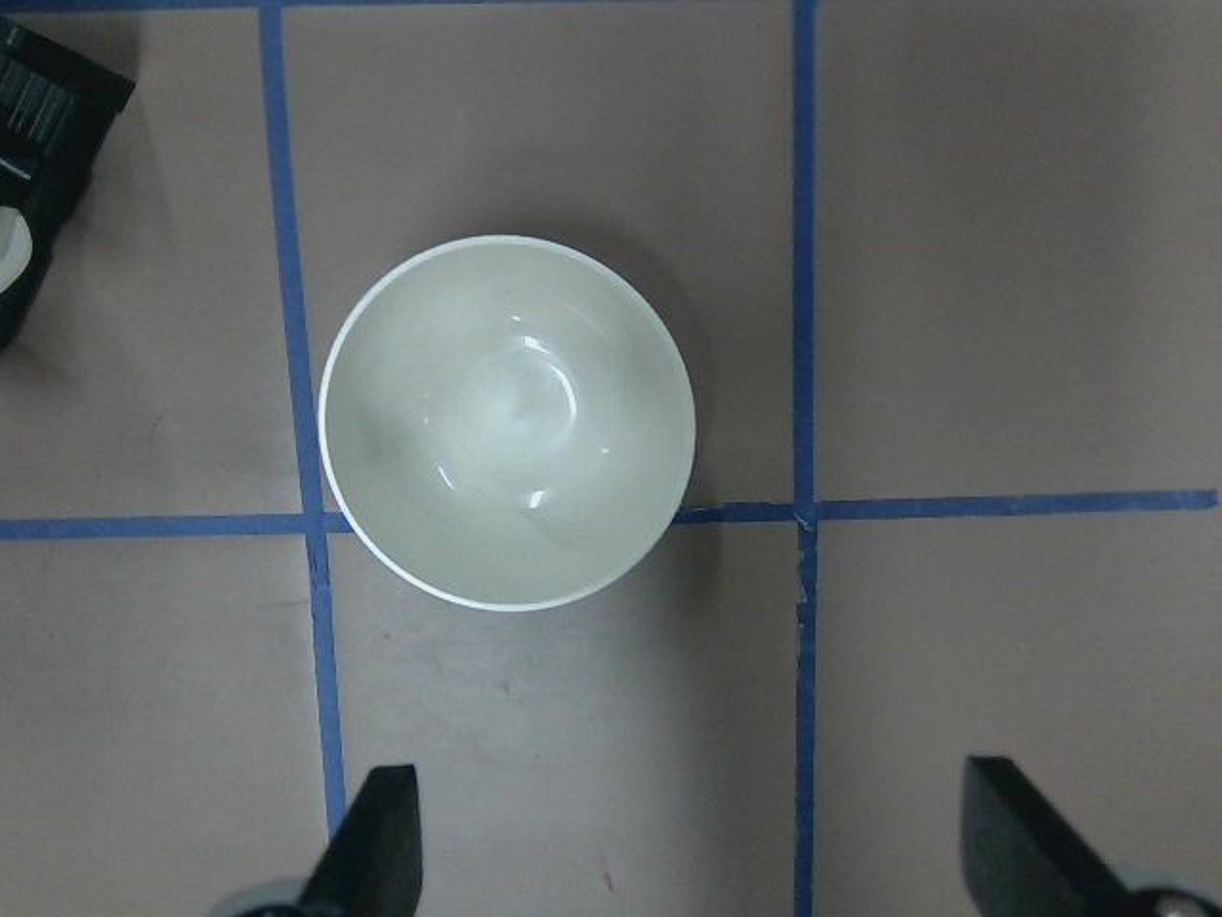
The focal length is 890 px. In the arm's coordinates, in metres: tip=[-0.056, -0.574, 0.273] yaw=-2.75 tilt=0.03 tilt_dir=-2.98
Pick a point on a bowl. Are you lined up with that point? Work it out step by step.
Bowl: pixel (506, 411)
Where the gripper would land: (631, 527)
Error right in the image ~ -0.057 m
Error up in the image ~ 0.051 m
Image right, in the arm's axes = (cos(yaw), sin(yaw)) = (cos(-2.75), sin(-2.75)) = (-0.924, -0.382)
Image up, in the arm's axes = (-sin(yaw), cos(yaw)) = (0.382, -0.924)
Move = error right * image right + error up * image up = -0.057 * (-0.924, -0.382) + 0.051 * (0.382, -0.924) = (0.072, -0.025) m
Target = tip + move = (-0.056, -0.574) + (0.072, -0.025) = (0.016, -0.599) m
Distance to move = sqrt(0.072**2 + (-0.025)**2) = 0.076 m
Lined up (within 0.02 m)? 0.076 >= 0.02, so no
